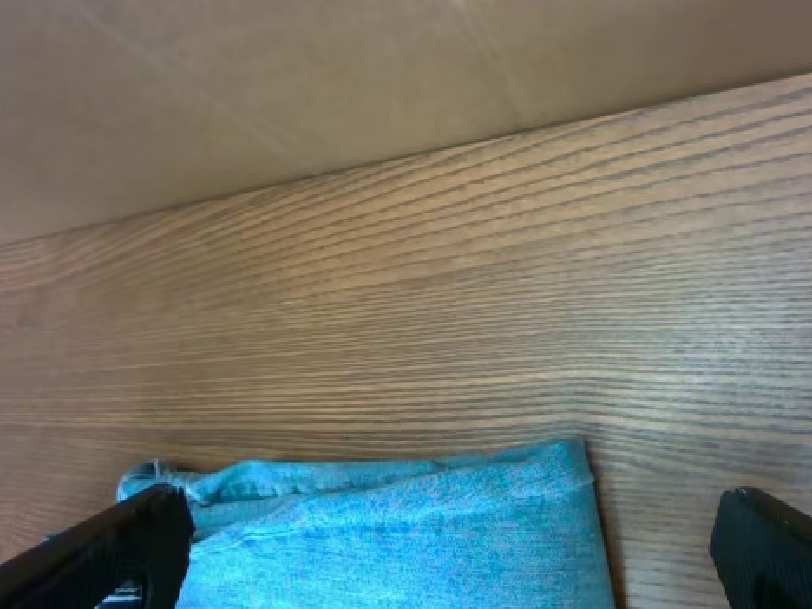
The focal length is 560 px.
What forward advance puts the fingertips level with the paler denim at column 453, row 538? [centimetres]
10.1
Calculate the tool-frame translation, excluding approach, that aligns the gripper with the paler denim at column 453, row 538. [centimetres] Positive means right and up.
[0.0, -11.3]
